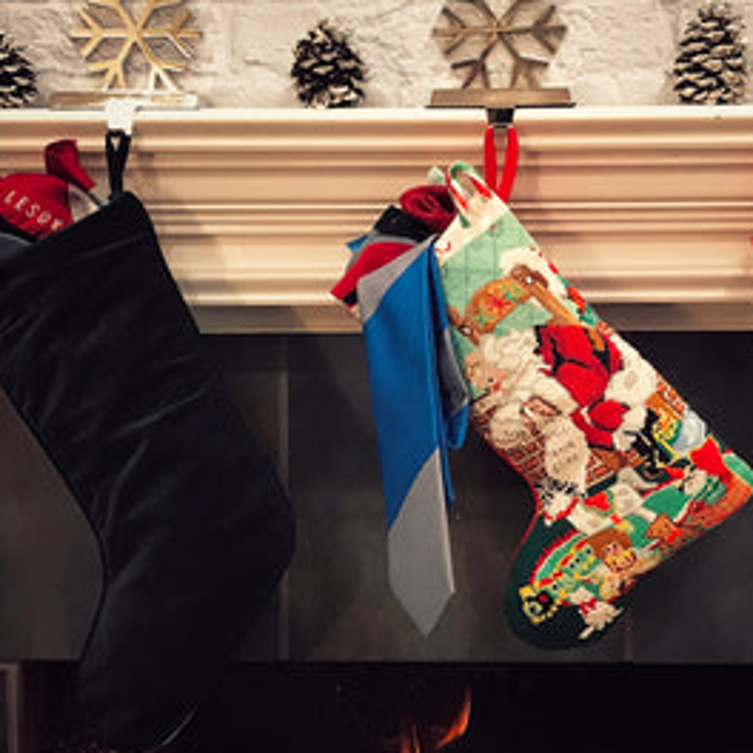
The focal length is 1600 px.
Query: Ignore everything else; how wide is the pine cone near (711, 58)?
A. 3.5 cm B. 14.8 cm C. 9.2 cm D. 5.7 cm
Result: D
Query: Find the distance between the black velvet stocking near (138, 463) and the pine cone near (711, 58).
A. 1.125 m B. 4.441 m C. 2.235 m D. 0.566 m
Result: D
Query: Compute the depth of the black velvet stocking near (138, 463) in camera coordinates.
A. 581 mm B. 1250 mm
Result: B
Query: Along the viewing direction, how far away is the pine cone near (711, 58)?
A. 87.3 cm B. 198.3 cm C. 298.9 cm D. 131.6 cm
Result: D
